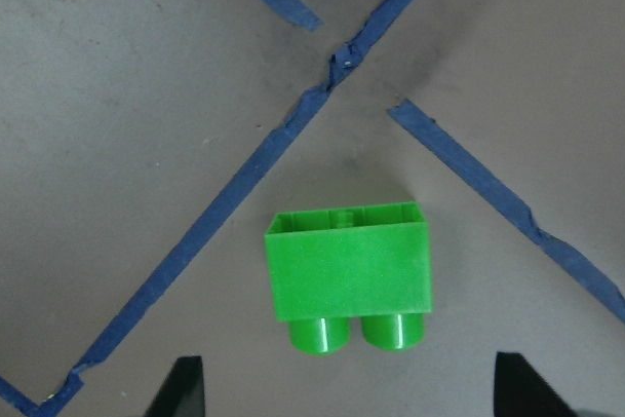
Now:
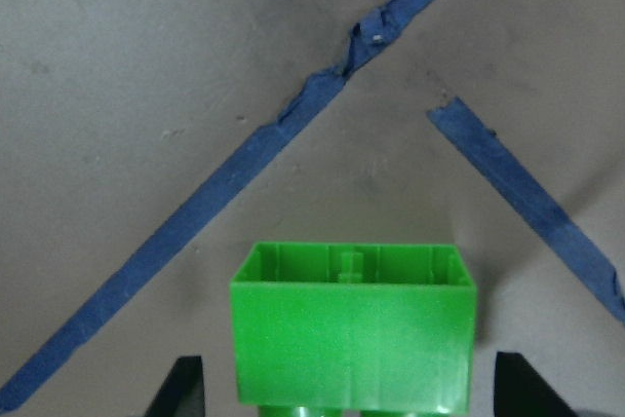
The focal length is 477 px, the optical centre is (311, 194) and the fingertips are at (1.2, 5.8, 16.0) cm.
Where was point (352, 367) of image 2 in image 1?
[351, 285]
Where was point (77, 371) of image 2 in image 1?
[150, 325]
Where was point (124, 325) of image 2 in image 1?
[184, 284]
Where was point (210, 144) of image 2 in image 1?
[238, 146]
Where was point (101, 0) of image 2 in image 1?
[154, 52]
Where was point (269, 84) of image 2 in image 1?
[276, 101]
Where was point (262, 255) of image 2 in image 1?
[282, 221]
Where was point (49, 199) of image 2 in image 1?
[123, 196]
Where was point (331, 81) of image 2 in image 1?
[319, 95]
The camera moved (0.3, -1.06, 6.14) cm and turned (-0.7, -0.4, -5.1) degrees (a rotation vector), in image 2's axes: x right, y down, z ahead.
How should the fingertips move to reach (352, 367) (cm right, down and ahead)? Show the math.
Same point in image 1: (351, 285)
Lens distortion: small
Corrected for the turn = (351, 285) rotated by (0.7, 0.4, 5.1) degrees = (346, 282)
Shift in y = 282 - 367 = -85 px
Pixels from centre = 282 - 194 = 88 px
Depth = (focal length * move down - pixels from centre * move ahead) / shift = (477 * (-1.06) - 88 * 6.14) / (-85) = (-505.62 - 540.32) / (-85) = -1045.94 / (-85) = 12.3 cm
Right of the camera = (x - centre x) * depth / focal length = (352 - 311) * 12.3 / 477 = 1.1 cm
Down from the camera = (y - centre y) * depth / focal length = (367 - 194) * 12.3 / 477 = 4.5 cm
From the fingertips = (right, down, depth) - fingertips = (1.1, 4.5, 12.3) - (1.2, 5.8, 16.0) = (-0.1, -1.3, -3.7) cm
If I closed now, would that point be between the fingertips? maybe
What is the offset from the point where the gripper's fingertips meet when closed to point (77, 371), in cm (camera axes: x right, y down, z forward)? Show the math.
Same point in image 1: (150, 325)
Lens distortion: small
Corrected for the turn = (150, 325) rotated by (0.7, 0.4, 5.1) degrees = (144, 304)
Shift in x = 144 - 77 = 67 px
Pixels from centre = 144 - 311 = -167 px
Depth = (focal length * move right - pixels from centre * move ahead) / shift = (477 * 0.3 - (-167) * 6.14) / 67 = (143.1 - (-1025.38)) / 67 = 1168.48 / 67 = 17.4 cm
Right of the camera = (x - centre x) * depth / focal length = (77 - 311) * 17.4 / 477 = -8.5 cm
Down from the camera = (y - centre y) * depth / focal length = (371 - 194) * 17.4 / 477 = 6.5 cm
From the fingertips = (right, down, depth) - fingertips = (-8.5, 6.5, 17.4) - (1.2, 5.8, 16.0) = (-9.7, 0.7, 1.4) cm
If I closed now, would that point be between the fingertips? no
